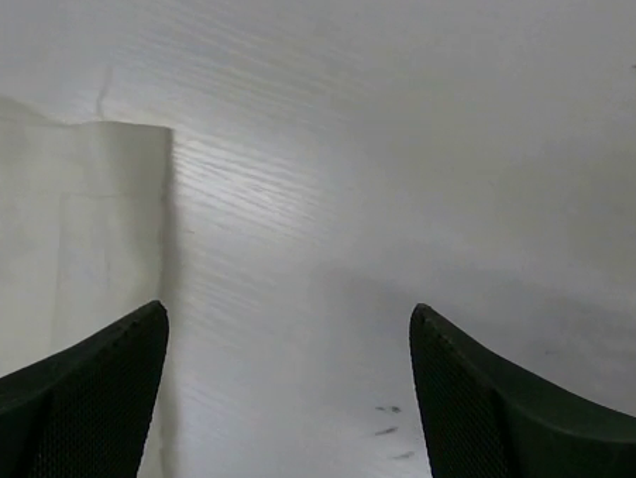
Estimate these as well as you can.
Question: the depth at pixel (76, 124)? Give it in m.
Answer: 0.269 meters

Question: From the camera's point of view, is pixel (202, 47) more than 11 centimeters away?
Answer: yes

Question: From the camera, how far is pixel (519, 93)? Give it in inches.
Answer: 9.3 inches

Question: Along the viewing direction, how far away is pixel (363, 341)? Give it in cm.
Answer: 25.3 centimeters

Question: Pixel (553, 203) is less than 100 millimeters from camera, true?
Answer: no

